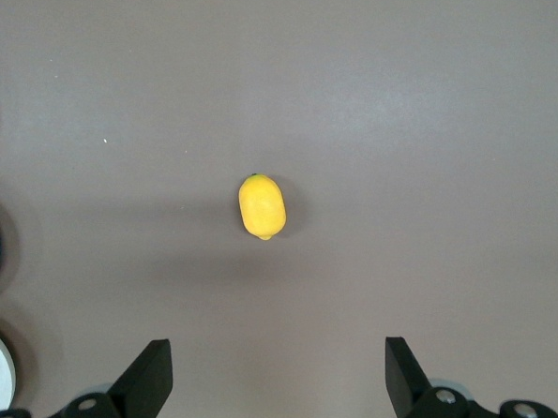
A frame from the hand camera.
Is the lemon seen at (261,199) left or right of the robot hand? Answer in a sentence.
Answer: The side of the gripper that the lemon seen at (261,199) is on is the left.
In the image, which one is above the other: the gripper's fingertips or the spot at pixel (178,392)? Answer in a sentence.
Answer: The gripper's fingertips appear above the spot at pixel (178,392) in the image.
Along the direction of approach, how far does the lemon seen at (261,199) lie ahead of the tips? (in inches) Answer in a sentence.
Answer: To be level with the lemon seen at (261,199), the gripper must still advance 12.6 inches.
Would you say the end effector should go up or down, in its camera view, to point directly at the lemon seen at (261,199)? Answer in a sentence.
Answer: Per the wrist feed, pointing the jaws at the lemon seen at (261,199) needs a move up.
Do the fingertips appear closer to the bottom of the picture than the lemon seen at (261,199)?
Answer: Yes.
